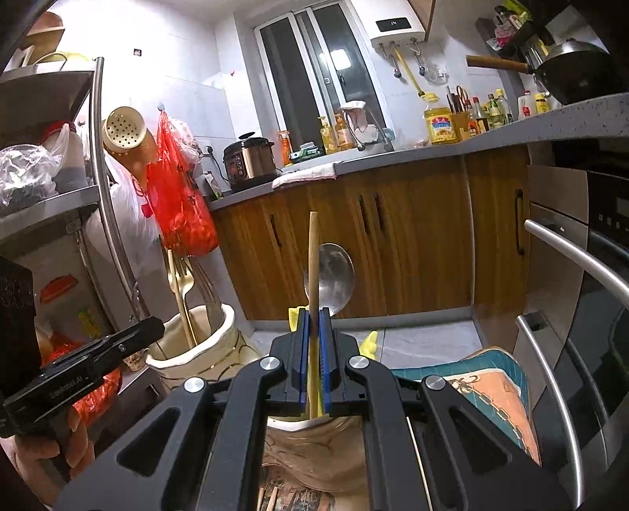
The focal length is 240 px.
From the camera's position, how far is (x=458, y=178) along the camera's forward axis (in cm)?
76.1

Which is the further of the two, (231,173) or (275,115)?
(275,115)

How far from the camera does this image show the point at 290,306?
3.972 ft

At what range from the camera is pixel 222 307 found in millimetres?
179

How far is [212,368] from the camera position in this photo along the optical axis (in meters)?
0.136

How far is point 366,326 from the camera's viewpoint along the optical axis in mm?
1130

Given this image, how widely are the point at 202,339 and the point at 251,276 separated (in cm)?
105.2

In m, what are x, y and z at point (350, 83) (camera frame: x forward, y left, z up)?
(1.342, -0.267, 1.206)

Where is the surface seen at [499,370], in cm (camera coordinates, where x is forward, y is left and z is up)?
(19.4, -21.6, -12.9)

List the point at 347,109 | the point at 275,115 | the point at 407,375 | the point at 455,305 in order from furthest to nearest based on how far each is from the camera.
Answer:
the point at 275,115, the point at 347,109, the point at 455,305, the point at 407,375

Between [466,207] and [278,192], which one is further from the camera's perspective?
[278,192]

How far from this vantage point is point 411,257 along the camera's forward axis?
0.935 metres

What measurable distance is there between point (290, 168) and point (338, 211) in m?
0.727

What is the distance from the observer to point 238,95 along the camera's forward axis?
4.276 ft

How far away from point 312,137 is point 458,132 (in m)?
0.963

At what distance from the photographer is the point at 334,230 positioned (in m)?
0.997

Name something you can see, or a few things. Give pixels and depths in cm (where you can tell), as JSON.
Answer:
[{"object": "steel rack post", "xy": [106, 188]}, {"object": "fork holder", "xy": [201, 346], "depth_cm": 13.3}, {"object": "oven handle", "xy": [578, 251]}]

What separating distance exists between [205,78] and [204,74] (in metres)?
0.039
